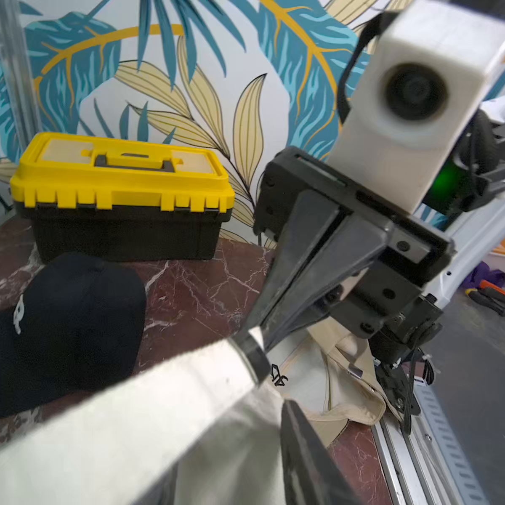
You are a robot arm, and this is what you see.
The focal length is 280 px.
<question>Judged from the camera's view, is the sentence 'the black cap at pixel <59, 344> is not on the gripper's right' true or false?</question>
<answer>true</answer>
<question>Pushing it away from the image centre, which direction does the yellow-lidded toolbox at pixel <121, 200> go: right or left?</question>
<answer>left</answer>
